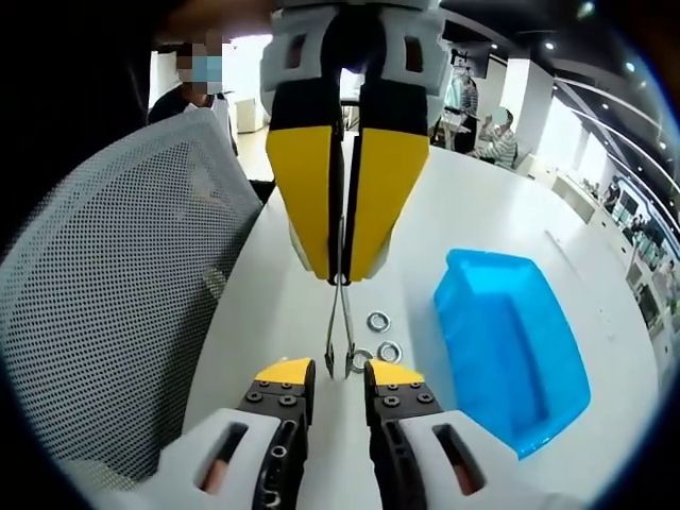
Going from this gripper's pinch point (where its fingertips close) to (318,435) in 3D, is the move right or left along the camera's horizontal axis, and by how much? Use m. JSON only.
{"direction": "left", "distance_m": 0.019}

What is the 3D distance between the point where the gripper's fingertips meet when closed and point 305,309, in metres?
0.07

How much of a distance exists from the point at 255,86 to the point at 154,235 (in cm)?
466.2

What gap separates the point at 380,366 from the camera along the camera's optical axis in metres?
0.10

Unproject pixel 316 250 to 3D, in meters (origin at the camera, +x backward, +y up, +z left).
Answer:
(-0.065, 0.003, 0.008)

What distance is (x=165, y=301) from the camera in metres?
0.14

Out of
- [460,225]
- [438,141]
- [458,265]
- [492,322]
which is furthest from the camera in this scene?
[438,141]

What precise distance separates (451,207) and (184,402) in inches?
17.14

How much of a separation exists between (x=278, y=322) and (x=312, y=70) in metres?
0.17

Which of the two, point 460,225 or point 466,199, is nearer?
point 460,225

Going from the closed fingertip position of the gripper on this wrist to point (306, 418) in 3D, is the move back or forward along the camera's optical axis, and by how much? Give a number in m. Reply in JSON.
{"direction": "back", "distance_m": 0.057}

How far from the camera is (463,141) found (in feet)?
6.26

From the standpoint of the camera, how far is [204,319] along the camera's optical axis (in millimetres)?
184

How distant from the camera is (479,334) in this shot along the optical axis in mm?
118

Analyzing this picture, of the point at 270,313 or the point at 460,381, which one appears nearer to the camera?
the point at 460,381

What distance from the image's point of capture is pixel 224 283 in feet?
0.72

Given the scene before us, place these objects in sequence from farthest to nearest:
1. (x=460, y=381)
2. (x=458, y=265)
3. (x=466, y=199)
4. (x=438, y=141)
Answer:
(x=438, y=141)
(x=466, y=199)
(x=458, y=265)
(x=460, y=381)

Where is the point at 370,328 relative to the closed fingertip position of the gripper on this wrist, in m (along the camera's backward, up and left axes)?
(-0.047, 0.007, -0.018)

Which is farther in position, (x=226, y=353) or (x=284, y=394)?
(x=226, y=353)

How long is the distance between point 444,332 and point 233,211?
25.7cm

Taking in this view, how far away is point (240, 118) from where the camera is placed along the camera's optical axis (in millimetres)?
3099

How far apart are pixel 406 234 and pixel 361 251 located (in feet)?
0.72

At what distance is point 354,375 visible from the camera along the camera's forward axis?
143 mm

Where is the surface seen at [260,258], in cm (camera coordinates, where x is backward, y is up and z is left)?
(-21.6, 0.1, 8.2)

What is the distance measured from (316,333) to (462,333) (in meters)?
0.11

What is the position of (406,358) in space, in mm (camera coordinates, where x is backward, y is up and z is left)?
(-155, -75, -49)

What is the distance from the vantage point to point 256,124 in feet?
11.10
